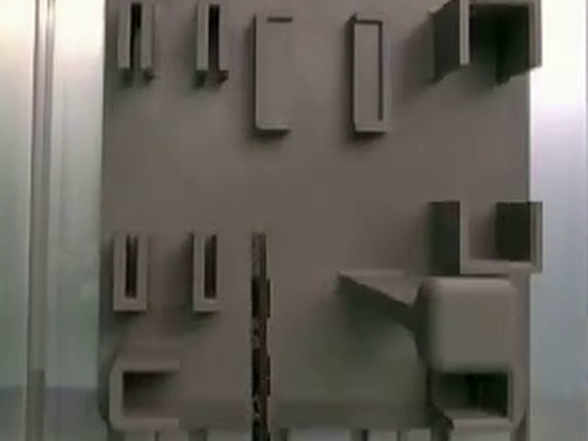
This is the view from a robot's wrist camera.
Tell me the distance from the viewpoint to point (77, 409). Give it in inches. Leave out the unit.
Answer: 15.4
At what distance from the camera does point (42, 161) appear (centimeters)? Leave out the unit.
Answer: 38.8
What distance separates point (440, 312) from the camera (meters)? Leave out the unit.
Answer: 0.266
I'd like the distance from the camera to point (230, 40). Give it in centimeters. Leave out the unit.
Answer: 38.9
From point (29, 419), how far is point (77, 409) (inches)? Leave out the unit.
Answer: 0.9
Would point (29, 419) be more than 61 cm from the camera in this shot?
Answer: No
